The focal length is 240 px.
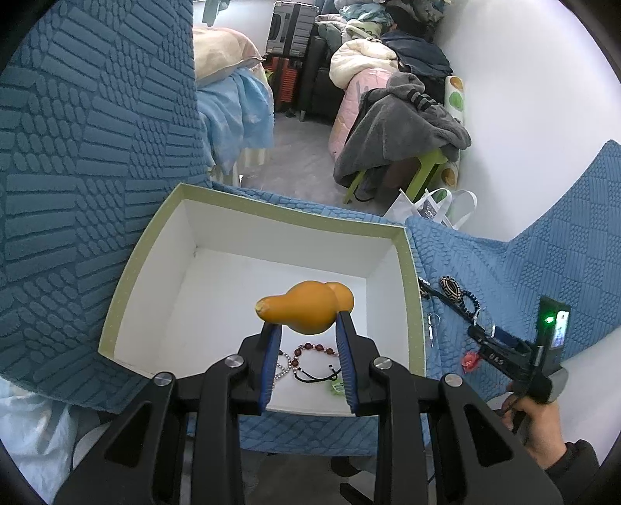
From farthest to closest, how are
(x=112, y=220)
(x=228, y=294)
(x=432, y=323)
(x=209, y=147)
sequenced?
1. (x=209, y=147)
2. (x=432, y=323)
3. (x=228, y=294)
4. (x=112, y=220)

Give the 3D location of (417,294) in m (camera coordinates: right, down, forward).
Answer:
(0.097, 0.035, 0.195)

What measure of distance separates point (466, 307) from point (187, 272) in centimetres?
43.7

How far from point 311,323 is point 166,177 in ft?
0.731

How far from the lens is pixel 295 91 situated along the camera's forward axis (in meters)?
1.325

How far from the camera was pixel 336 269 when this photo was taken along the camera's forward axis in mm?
307

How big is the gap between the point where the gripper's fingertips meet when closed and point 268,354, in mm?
48

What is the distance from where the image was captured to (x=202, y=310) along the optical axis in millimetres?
253

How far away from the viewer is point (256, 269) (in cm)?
29.7

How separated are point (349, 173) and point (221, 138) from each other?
2.202ft

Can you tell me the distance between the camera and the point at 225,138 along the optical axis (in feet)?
1.287

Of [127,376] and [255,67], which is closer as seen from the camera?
[127,376]

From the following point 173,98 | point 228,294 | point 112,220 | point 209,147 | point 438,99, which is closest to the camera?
point 112,220

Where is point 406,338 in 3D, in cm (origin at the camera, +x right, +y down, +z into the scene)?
(8.7, 7.4, 19.0)

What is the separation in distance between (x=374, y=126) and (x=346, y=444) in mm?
882

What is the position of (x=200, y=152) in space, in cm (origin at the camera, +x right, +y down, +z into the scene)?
(-15.0, -14.4, 28.7)

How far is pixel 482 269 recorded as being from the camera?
41.1cm

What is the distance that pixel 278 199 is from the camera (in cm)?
38.0

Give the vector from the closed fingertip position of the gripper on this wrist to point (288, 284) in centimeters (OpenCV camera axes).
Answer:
(-2.4, 0.1, 16.5)

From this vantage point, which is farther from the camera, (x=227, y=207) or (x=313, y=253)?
(x=313, y=253)

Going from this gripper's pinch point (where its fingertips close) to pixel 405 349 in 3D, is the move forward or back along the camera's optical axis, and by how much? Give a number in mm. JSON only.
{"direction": "forward", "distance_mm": 55}

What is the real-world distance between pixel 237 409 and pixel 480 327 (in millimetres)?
355

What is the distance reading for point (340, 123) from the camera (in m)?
1.089

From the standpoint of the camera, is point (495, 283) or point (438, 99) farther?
point (438, 99)

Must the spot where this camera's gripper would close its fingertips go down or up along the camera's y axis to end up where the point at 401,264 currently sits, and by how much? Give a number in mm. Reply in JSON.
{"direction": "up", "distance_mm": 26}

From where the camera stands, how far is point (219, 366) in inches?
2.87

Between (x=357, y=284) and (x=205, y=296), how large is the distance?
0.196 meters
